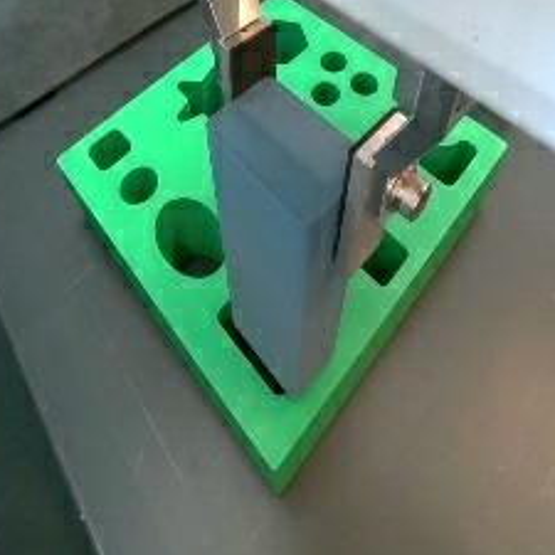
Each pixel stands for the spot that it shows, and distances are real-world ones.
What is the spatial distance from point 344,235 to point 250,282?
0.053m

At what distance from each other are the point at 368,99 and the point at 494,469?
20.4cm

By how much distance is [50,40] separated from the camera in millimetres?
379

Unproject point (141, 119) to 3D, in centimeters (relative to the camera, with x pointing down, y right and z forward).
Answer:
(-9.0, -10.3, 29.1)

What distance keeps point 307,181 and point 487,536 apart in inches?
7.50

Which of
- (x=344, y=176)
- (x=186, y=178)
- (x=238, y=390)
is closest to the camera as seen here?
(x=344, y=176)

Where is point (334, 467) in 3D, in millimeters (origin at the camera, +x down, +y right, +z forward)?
(85, 34, 230)

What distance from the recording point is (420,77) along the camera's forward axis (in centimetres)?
9.1

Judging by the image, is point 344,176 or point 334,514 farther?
point 334,514

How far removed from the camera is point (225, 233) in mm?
159

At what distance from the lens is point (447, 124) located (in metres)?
0.093

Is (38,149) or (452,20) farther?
(38,149)

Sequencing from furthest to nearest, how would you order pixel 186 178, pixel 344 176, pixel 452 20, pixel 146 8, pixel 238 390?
pixel 146 8 > pixel 186 178 > pixel 238 390 > pixel 344 176 > pixel 452 20

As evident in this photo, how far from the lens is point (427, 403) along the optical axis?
24.4cm

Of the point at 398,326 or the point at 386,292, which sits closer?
the point at 386,292

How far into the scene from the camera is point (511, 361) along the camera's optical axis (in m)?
0.253

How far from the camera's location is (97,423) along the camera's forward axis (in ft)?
0.808

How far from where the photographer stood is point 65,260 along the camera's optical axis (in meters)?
0.301

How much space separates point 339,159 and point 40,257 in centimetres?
27.5

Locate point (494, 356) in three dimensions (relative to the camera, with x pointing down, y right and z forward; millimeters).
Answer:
(39, 143, 255)

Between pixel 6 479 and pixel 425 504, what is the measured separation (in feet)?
0.744

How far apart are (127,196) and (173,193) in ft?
0.131

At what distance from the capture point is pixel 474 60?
6.4 centimetres
